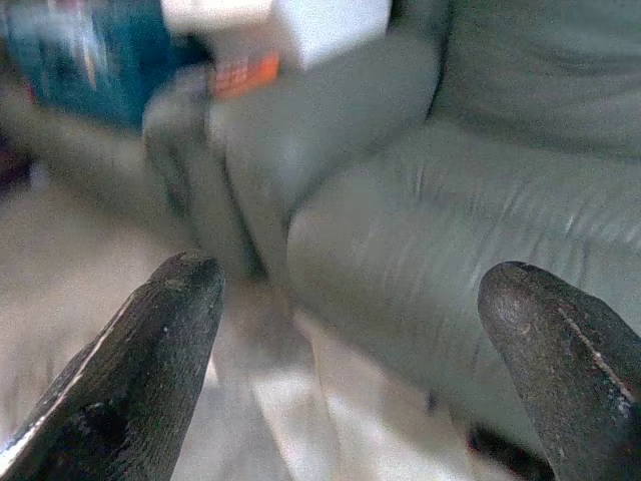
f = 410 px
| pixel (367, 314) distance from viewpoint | 0.631 m |
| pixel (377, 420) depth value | 0.831 m |
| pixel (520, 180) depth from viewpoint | 0.725 m |
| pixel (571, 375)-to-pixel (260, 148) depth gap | 0.596 m |
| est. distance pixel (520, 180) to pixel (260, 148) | 0.458 m |
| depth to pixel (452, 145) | 0.848 m |
